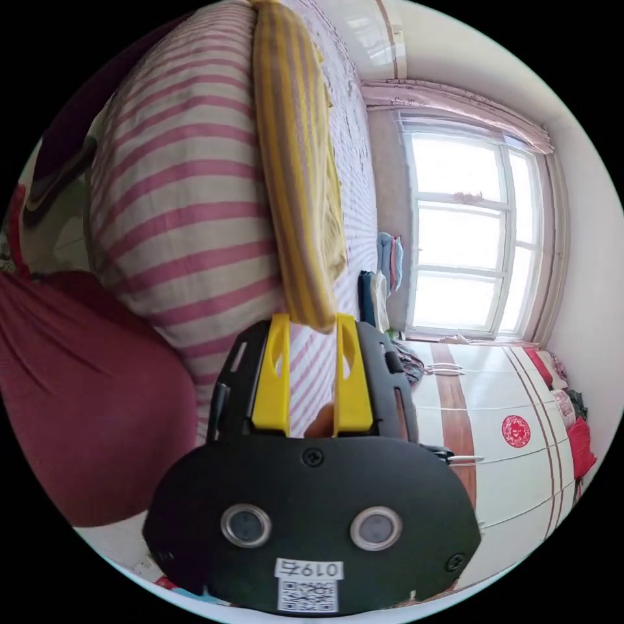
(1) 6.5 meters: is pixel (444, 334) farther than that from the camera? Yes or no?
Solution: no
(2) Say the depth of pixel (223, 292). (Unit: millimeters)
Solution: about 193 millimeters
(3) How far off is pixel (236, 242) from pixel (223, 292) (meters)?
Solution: about 0.059 meters
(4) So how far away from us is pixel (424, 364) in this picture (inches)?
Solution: about 81.0 inches
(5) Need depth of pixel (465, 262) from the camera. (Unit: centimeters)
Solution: about 242.3 centimeters
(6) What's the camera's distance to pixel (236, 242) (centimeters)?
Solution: about 18.8 centimeters
